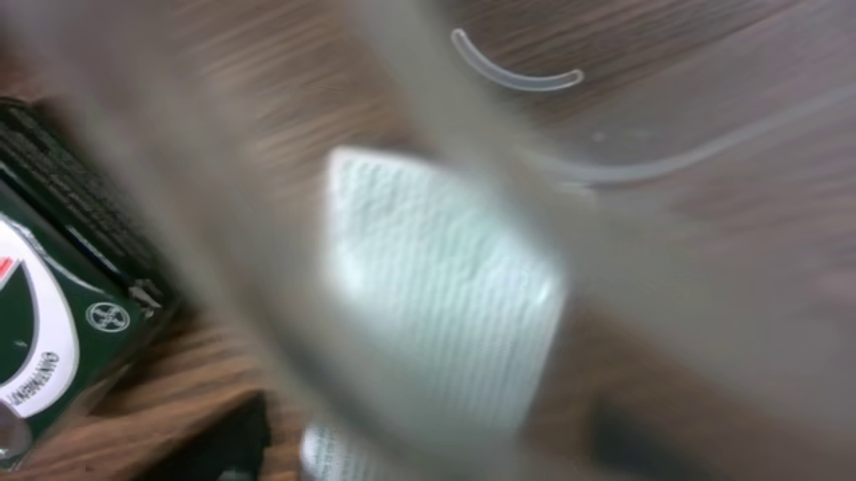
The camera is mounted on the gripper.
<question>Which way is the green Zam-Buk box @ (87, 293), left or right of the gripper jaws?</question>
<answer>left</answer>
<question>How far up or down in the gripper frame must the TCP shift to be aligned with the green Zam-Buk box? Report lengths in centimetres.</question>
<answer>up: 2.4 cm</answer>
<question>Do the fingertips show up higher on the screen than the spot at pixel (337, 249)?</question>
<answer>no</answer>
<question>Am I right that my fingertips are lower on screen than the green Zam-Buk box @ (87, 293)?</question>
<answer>yes</answer>
